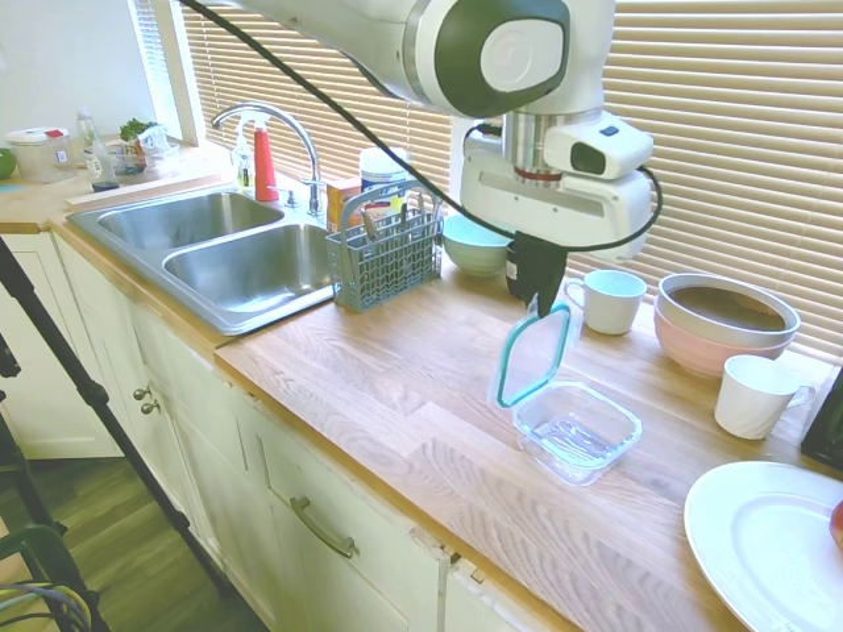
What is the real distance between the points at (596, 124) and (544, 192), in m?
0.078
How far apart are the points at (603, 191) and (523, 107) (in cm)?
9.8
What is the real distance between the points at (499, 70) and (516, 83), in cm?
1.7
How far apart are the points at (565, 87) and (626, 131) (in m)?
0.064
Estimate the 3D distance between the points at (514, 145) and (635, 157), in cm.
10.1
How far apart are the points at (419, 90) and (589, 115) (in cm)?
14.2
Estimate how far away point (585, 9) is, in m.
0.381
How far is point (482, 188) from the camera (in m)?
0.540
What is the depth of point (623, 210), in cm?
42.6
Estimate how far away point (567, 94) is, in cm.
41.4
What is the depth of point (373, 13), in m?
0.419
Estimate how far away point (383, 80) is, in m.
0.446
